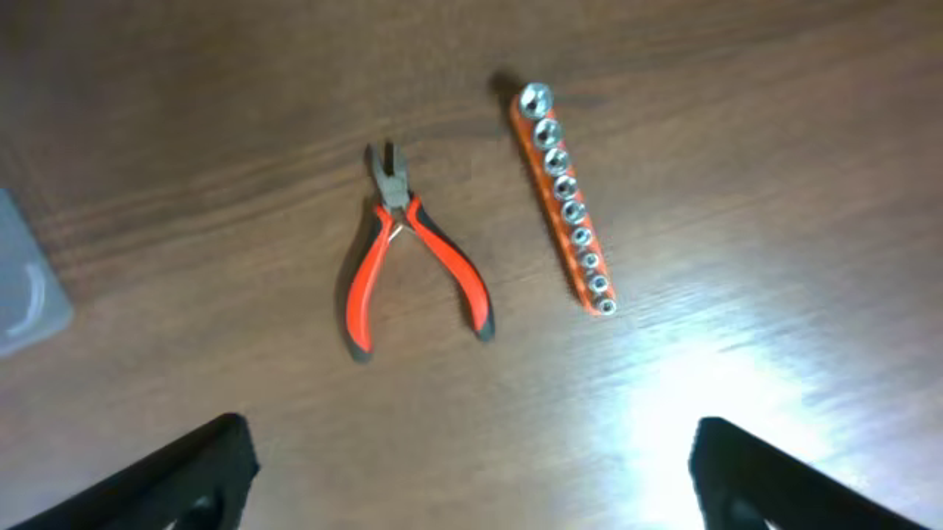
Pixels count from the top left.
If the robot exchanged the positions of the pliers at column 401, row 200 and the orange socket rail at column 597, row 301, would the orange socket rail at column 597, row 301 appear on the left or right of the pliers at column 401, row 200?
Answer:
Left
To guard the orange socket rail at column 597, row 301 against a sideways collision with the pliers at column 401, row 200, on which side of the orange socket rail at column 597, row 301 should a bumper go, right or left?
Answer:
Left
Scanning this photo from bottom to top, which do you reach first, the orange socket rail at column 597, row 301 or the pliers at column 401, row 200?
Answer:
The orange socket rail
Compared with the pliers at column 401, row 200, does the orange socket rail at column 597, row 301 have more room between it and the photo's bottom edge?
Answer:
No
